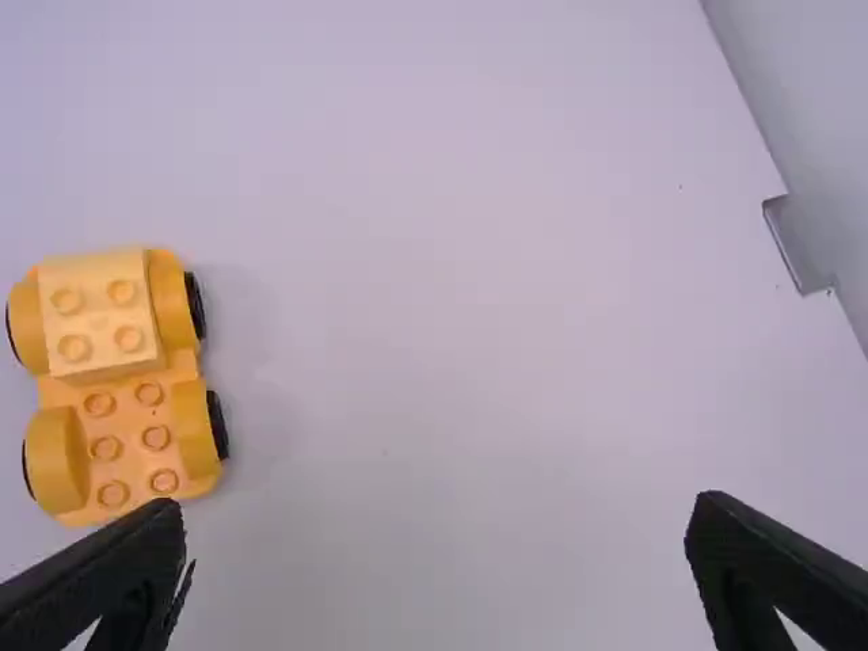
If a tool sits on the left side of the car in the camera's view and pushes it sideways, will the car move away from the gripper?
no

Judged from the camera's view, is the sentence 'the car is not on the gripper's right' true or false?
true

